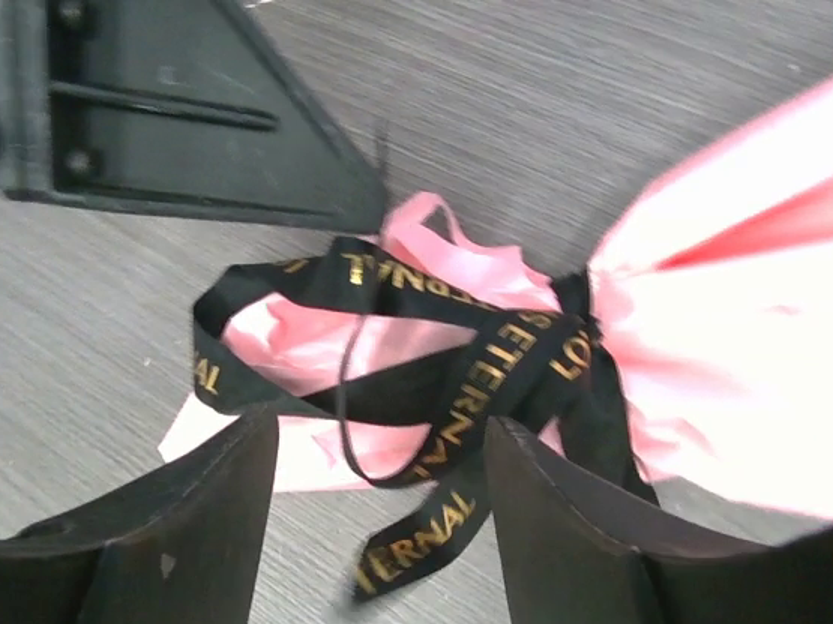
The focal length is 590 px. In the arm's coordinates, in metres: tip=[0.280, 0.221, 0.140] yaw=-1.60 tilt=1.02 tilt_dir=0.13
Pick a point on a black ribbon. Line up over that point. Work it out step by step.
Black ribbon: at (535, 366)
Going straight down, the gripper lands at: (416, 431)
Offset right in the picture ≈ 0.038 m
Offset up in the picture ≈ 0.020 m
Picture right, in the arm's axes = (cos(yaw), sin(yaw)) = (cos(-1.60), sin(-1.60)) = (-0.029, -1.000)
Picture up, in the arm's axes = (-sin(yaw), cos(yaw)) = (1.000, -0.029)
Move = offset right · picture right + offset up · picture up = 0.038 · (-0.029, -1.000) + 0.020 · (1.000, -0.029) = (0.019, -0.039) m
Target = tip + move = (0.280, 0.221) + (0.019, -0.039) = (0.299, 0.182) m
Distance to move = √(0.019² + (-0.039)²) = 0.043 m
Already lined up (within 0.02 m)? 0.043 ≥ 0.02, so no
